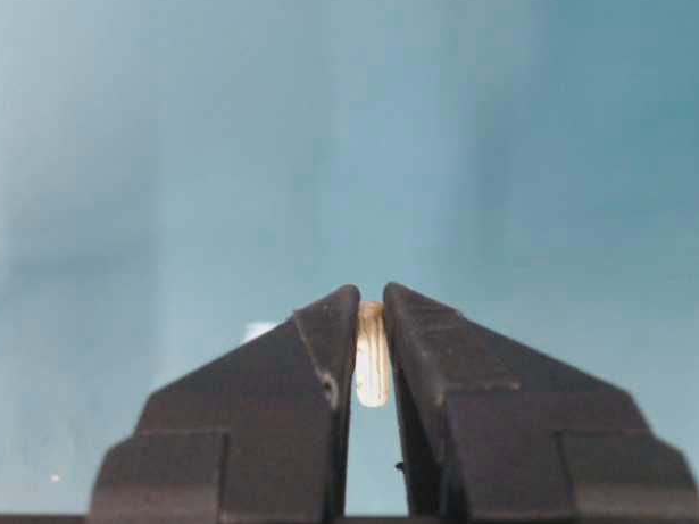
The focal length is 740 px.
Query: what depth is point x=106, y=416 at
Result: Roughly 217 mm
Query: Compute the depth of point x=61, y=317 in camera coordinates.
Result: Roughly 210 mm
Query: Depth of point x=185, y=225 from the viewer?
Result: Roughly 207 mm
